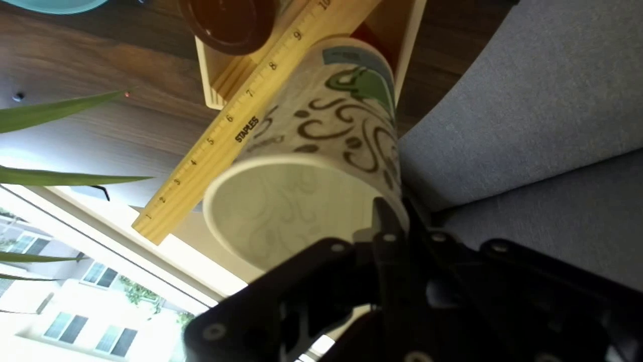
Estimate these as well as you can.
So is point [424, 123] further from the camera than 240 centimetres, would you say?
No
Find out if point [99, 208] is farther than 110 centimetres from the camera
No
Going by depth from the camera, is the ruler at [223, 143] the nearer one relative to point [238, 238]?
No
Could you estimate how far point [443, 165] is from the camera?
116.1 centimetres
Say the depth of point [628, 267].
91.2 centimetres
